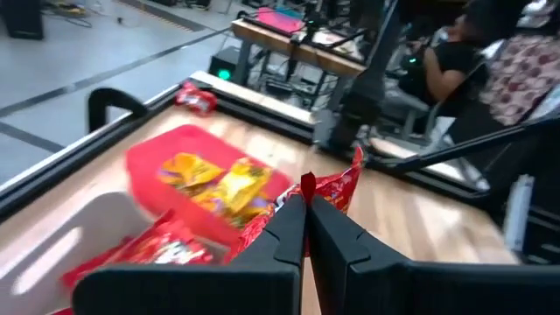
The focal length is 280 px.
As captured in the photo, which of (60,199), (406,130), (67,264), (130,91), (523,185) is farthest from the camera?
(130,91)

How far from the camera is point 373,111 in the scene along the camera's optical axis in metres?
0.558

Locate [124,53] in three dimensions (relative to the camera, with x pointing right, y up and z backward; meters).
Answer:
(-1.566, 1.058, -2.803)

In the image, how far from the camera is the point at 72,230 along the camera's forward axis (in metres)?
0.235

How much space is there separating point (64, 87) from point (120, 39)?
1291mm

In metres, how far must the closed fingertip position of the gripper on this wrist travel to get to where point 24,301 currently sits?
0.234

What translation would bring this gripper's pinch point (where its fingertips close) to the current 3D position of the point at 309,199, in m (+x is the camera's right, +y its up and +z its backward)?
(0.000, 0.005, 0.010)

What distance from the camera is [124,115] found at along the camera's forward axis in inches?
18.70

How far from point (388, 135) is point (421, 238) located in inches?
68.31

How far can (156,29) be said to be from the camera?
3.656 meters

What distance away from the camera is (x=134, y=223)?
0.278 m

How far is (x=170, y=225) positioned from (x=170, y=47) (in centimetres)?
351.5

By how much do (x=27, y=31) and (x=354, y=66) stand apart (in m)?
2.771

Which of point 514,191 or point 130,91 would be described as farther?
point 130,91

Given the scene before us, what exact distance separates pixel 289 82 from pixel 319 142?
7.374 ft

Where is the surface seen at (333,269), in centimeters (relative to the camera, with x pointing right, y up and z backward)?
(1.3, -2.7, -7.0)

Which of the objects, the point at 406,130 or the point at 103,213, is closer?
the point at 103,213

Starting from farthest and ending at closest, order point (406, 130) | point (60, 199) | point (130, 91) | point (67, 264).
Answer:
point (130, 91) → point (406, 130) → point (60, 199) → point (67, 264)

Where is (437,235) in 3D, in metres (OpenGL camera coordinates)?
(0.280, -0.136, -0.504)

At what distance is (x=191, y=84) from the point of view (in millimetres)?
618

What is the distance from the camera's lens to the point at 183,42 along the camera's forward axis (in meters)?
3.593

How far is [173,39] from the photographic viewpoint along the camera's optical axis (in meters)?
3.545

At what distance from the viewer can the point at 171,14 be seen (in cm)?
437.8

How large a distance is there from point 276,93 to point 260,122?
81.19 inches

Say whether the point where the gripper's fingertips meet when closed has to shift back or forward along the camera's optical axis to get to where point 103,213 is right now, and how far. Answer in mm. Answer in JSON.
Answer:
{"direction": "forward", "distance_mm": 150}

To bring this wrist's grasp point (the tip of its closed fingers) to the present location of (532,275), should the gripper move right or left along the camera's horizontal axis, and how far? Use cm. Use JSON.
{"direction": "right", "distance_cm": 2.2}

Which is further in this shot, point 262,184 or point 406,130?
point 406,130
